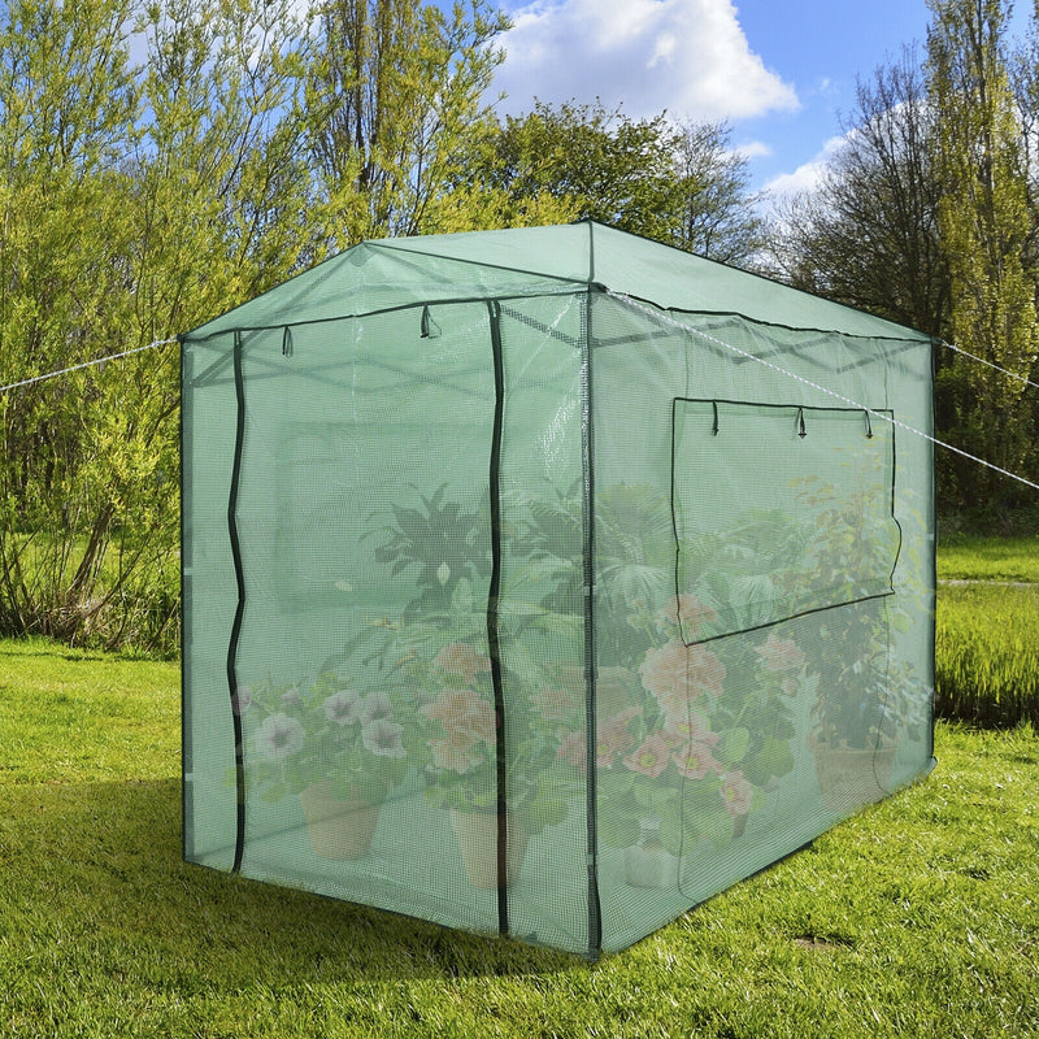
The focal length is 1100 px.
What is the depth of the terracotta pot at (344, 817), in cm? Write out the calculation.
Opposite edges: (302, 808), (379, 808)
Real size ≈ 21.9 cm
Apparent size = 379 - 302 = 77 px
Depth = focal length · real size / apparent size = 1100 · 21.9 / 77 = 312.9 cm
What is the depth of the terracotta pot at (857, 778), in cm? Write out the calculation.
Opposite edges: (809, 749), (896, 749)
Real size ≈ 31.0 cm
Apparent size = 896 - 809 = 87 px
Depth = focal length · real size / apparent size = 1100 · 31.0 / 87 = 392.0 cm
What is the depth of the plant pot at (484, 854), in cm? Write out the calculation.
Opposite edges: (489, 811), (489, 889)
Real size ≈ 20.0 cm
Apparent size = 889 - 811 = 78 px
Depth = focal length · real size / apparent size = 1100 · 20.0 / 78 = 282.1 cm
